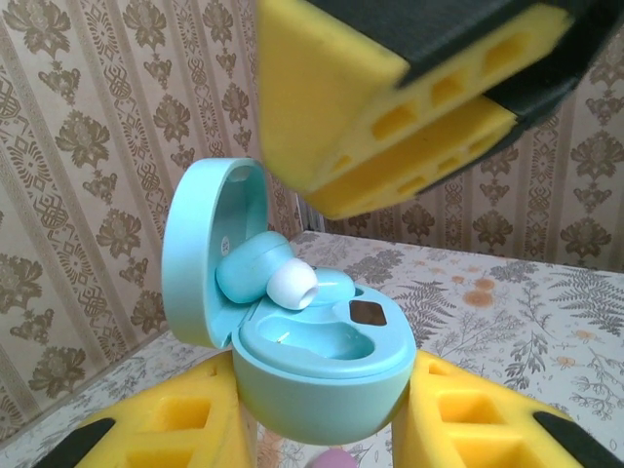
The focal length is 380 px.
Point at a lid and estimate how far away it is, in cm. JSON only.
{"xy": [202, 228], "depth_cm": 6.3}
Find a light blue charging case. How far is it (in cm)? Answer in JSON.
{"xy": [324, 370], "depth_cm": 6.5}
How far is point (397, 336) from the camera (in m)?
0.080
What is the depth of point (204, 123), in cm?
64.6
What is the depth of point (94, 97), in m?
0.496
